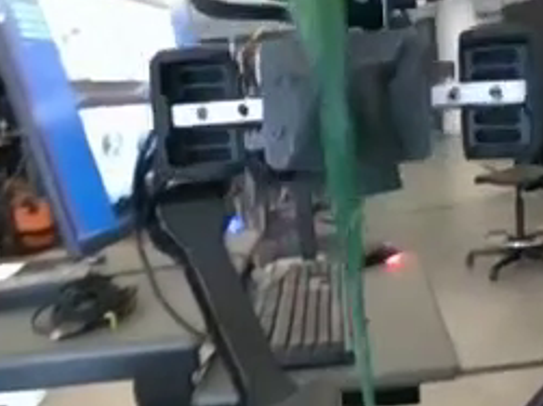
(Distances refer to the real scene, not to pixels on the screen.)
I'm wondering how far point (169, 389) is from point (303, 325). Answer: ~0.23 m
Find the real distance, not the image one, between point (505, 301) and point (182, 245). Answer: ~3.31 m
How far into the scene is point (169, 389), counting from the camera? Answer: ~0.91 m
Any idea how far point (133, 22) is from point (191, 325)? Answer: ~0.54 m
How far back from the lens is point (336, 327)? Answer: ~1.02 m
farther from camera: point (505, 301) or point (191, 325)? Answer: point (505, 301)
